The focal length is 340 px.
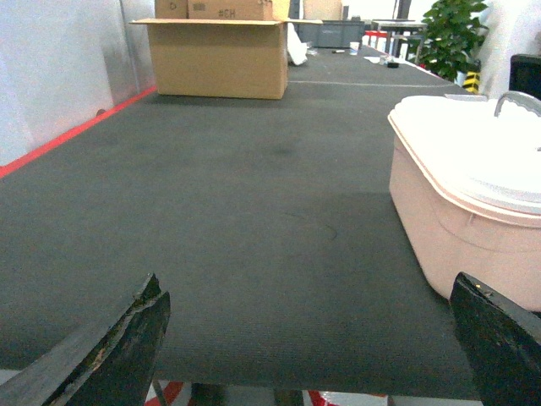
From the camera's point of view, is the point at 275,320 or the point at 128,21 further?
the point at 128,21

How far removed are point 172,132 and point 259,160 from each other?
0.985ft

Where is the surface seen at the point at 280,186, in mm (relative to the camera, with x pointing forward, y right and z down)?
(637, 4, -46)

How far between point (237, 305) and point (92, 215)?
311 mm

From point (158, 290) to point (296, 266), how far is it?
0.356 meters

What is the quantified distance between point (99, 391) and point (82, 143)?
0.893m

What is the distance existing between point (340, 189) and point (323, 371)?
1.193 ft

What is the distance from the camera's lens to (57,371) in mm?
64

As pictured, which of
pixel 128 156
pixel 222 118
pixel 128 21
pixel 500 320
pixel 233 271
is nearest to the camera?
pixel 500 320

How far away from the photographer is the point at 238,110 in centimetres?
109.2

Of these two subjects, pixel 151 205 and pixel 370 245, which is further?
pixel 151 205

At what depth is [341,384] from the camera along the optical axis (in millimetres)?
333

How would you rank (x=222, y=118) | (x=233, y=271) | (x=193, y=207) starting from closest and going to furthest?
(x=233, y=271) < (x=193, y=207) < (x=222, y=118)

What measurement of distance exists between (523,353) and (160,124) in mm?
1000

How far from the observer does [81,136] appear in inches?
33.98

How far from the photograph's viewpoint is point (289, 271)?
0.435 meters

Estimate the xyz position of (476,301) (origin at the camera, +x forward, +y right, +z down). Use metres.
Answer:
(0.089, 0.052, 0.024)

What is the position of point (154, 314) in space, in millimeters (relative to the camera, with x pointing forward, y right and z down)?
(90, -33, 27)

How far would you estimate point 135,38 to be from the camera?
1.260 meters

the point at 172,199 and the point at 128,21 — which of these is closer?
the point at 172,199

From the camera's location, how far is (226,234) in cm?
50.2

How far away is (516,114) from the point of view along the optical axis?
1.510ft

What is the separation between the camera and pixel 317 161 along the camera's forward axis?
748 millimetres
